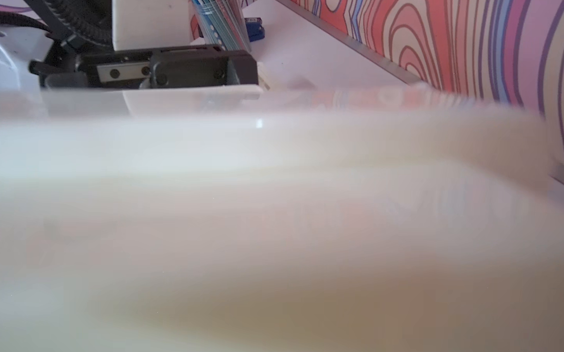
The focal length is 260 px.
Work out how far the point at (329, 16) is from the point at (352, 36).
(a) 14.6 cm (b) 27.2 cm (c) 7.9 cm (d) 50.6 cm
(c)
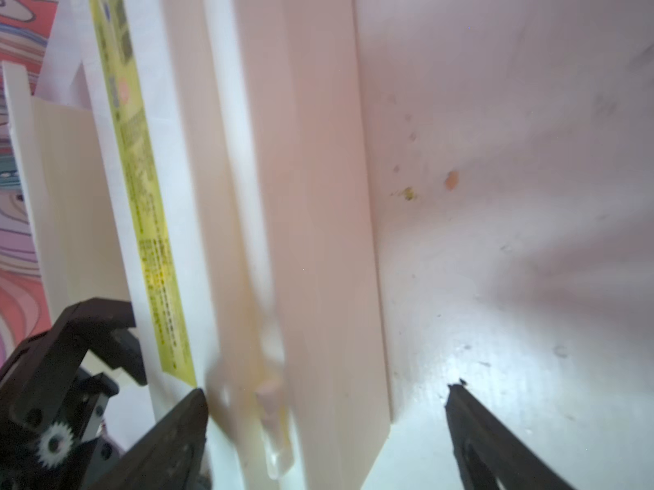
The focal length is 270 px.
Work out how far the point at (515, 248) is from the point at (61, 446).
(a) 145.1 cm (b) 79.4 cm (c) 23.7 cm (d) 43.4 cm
(c)
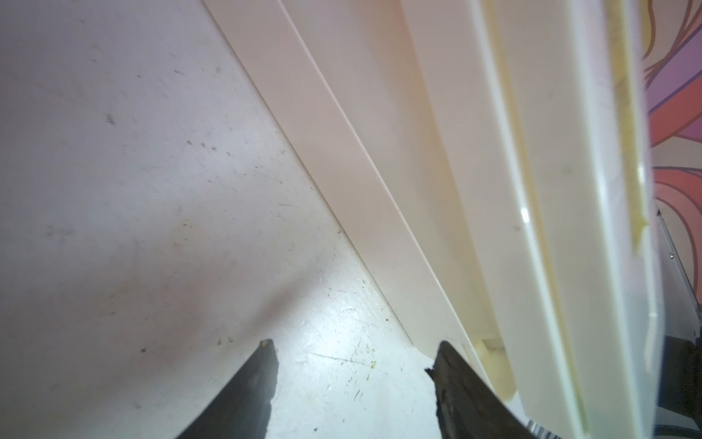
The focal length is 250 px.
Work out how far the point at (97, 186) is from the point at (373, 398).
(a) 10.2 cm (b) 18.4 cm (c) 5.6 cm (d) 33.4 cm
(b)
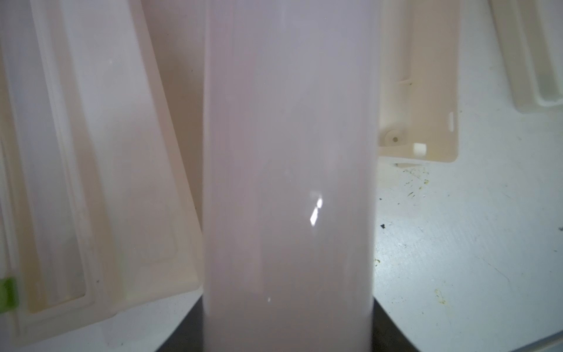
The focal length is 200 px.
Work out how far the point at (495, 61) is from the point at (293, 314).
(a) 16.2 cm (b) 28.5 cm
(b)
